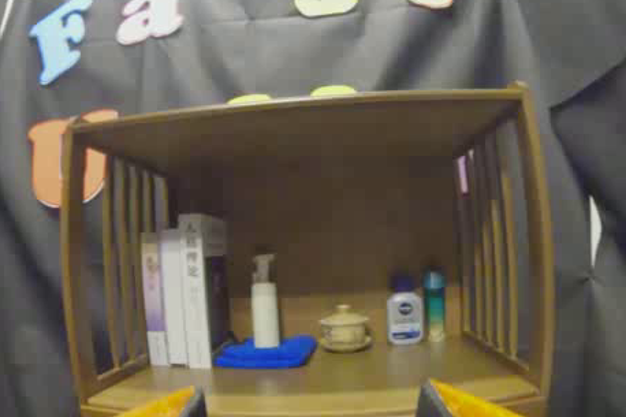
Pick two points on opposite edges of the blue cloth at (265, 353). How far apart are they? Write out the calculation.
True size: about 15.2 cm
Edge pixels: (216, 357), (313, 350)
Apparent size = sqrt((313 - 216)^2 + (357 - 350)^2) = 97 px
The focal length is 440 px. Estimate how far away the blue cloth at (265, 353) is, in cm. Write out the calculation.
Distance = focal length * true size / apparent size = 440 * 15.2 / 97 = 68.9 cm
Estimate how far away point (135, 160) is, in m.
0.65
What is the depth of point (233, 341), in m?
0.74
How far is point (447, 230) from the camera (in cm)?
77.8
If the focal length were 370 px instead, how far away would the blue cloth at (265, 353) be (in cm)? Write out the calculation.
Distance = focal length * true size / apparent size = 370 * 15.2 / 97 = 58.0 cm
